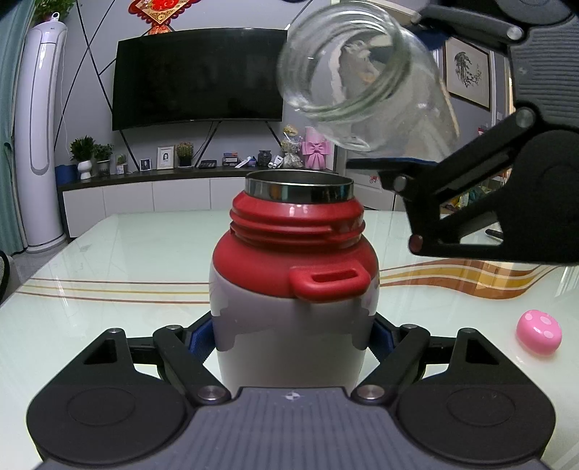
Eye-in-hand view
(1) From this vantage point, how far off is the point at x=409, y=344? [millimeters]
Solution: 82 mm
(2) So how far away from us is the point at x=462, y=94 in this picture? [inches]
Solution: 67.4 in
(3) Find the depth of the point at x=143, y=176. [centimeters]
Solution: 137.8 cm
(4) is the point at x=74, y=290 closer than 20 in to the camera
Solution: Yes
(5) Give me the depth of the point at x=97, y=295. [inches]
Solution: 9.3 in
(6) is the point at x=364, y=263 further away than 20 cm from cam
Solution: No
